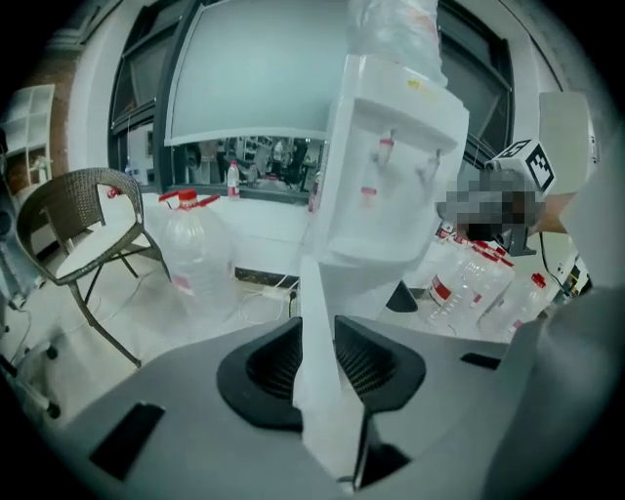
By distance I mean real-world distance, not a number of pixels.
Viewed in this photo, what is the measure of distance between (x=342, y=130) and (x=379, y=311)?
580 mm

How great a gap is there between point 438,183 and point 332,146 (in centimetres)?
27.6

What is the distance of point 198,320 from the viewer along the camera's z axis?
52.2 cm

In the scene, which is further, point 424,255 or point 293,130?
point 293,130

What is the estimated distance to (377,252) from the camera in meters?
0.334

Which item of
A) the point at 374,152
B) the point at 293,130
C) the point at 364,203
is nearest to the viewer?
the point at 374,152

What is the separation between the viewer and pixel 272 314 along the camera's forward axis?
2.109 feet

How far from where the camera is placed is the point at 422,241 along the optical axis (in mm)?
328

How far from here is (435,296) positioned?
61.6cm

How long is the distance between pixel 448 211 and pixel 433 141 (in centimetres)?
22.6

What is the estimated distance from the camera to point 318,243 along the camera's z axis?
1.081 feet

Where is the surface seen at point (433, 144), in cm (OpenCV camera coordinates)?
(26.6, -23.2, 23.4)

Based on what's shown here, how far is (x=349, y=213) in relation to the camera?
323 mm

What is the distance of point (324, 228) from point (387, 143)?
0.221 m

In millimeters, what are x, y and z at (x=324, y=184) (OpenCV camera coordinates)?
(21, -123, 271)

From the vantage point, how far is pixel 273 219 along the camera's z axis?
2.353 ft

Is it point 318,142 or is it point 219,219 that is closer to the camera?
point 219,219

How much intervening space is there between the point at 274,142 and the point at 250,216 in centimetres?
48.2

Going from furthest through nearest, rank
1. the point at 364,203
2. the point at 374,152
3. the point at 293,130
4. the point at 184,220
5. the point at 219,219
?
the point at 293,130, the point at 219,219, the point at 184,220, the point at 364,203, the point at 374,152

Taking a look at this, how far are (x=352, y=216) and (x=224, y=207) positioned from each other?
0.715m

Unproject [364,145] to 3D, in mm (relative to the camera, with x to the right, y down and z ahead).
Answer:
(102, -203, 252)

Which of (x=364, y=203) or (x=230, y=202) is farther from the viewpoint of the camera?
(x=230, y=202)

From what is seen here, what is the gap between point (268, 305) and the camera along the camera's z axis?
0.680m
